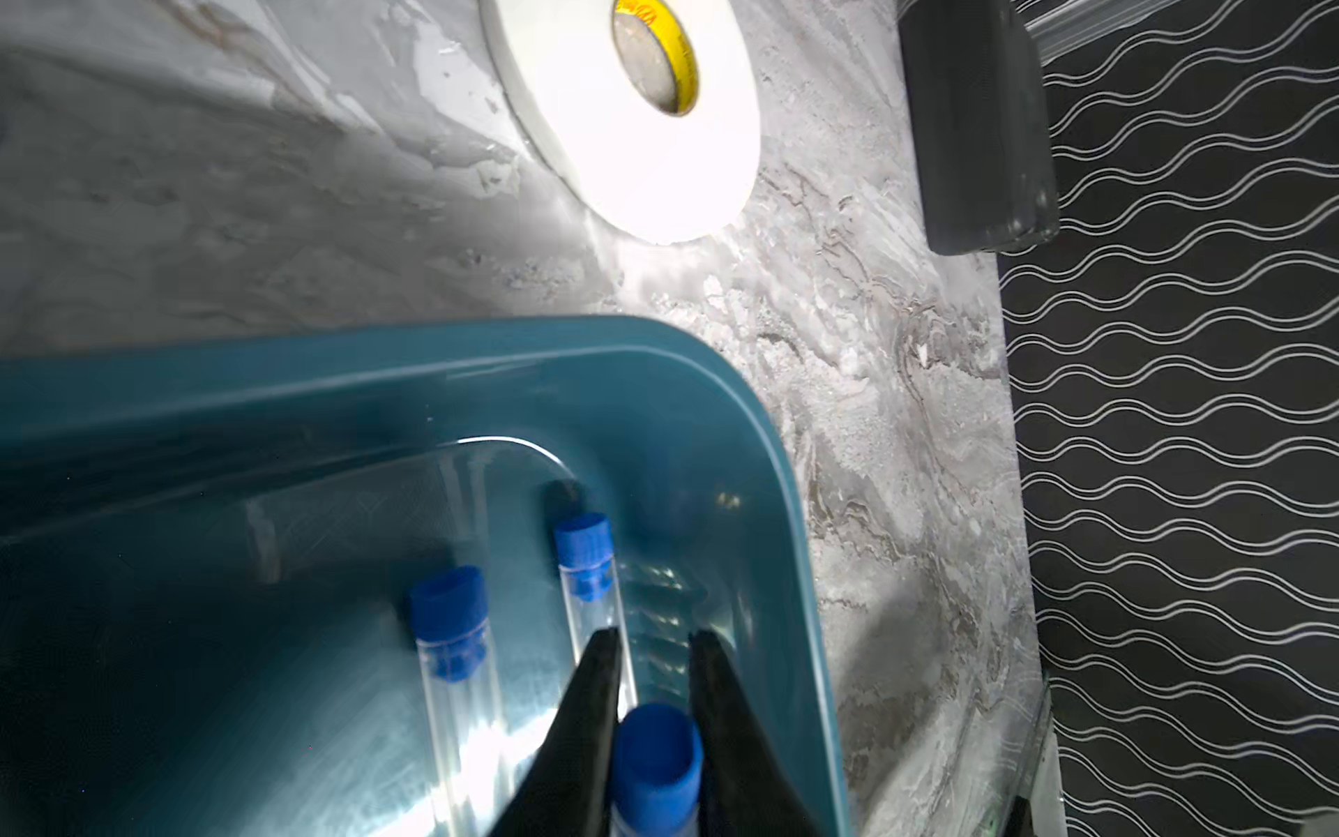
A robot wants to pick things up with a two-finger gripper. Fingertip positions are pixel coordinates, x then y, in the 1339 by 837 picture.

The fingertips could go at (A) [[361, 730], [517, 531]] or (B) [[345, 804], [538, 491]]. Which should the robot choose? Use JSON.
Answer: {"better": "A", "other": "blocked"}

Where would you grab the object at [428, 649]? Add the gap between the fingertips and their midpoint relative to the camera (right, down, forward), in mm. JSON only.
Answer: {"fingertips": [[354, 669], [522, 601]], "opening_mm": 36, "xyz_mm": [-48, 50, 107]}

